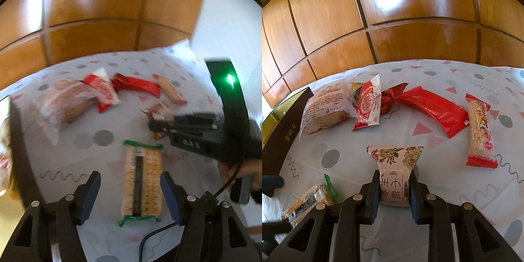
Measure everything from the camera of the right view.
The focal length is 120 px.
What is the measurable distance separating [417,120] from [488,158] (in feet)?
0.351

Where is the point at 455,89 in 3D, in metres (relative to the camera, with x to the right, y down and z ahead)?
(0.125, -0.087, 0.218)

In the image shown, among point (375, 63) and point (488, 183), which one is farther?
point (375, 63)

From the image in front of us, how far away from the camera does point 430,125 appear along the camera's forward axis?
163 mm

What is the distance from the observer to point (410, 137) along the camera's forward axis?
0.155 m

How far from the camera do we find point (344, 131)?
18.8 cm

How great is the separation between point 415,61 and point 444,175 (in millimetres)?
378

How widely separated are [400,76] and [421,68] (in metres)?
0.077

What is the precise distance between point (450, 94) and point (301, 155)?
0.946 feet

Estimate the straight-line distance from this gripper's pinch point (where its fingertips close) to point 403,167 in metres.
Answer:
0.036

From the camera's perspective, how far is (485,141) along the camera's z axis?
0.101 metres

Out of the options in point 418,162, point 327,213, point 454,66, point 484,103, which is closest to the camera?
point 327,213

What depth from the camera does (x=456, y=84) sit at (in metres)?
0.229

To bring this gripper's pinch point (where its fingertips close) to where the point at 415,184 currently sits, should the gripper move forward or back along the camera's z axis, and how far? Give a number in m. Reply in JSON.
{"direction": "back", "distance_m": 0.036}

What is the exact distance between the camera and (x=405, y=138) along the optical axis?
15.5cm

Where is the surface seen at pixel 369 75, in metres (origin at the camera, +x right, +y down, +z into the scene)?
(-0.068, -0.164, 0.336)

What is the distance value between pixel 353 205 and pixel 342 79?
412 mm

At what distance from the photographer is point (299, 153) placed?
17.2 cm

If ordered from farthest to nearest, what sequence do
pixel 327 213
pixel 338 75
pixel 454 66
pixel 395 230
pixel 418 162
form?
1. pixel 338 75
2. pixel 454 66
3. pixel 418 162
4. pixel 395 230
5. pixel 327 213

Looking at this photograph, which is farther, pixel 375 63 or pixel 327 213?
pixel 375 63

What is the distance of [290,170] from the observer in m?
0.148

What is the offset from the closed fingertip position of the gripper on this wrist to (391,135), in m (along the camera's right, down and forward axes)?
(-0.005, -0.040, 0.037)

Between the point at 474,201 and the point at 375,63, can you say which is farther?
the point at 375,63

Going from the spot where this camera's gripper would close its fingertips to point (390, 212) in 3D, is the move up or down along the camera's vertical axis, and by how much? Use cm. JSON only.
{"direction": "down", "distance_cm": 2.8}

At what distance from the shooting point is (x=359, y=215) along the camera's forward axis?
0.061 metres

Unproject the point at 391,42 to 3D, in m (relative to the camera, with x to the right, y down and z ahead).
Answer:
(-0.006, -0.321, 0.368)
